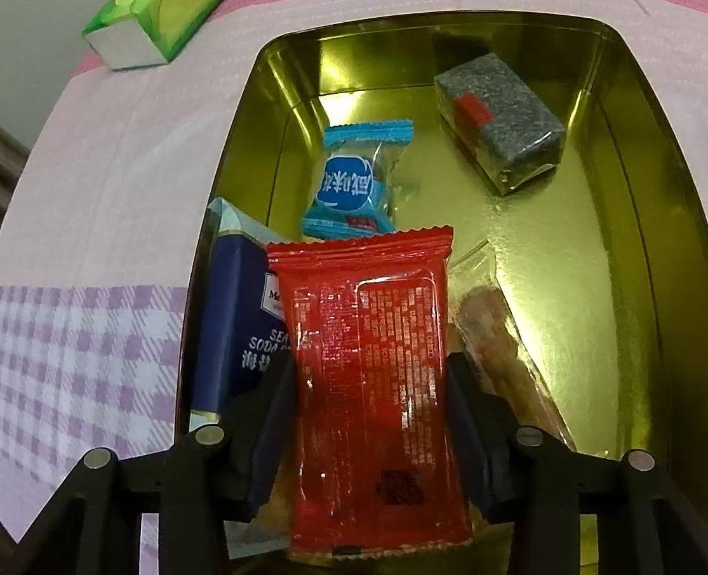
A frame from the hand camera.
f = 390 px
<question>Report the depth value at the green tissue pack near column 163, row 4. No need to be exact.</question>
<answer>Depth: 23cm.</answer>
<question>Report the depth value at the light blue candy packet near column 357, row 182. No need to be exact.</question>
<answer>Depth: 15cm.</answer>
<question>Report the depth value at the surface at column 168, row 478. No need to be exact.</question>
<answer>Depth: 7cm.</answer>
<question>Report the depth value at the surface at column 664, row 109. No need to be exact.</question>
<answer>Depth: 15cm.</answer>
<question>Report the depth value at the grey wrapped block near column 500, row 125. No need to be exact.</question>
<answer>Depth: 14cm.</answer>
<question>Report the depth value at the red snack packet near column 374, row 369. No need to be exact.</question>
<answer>Depth: 11cm.</answer>
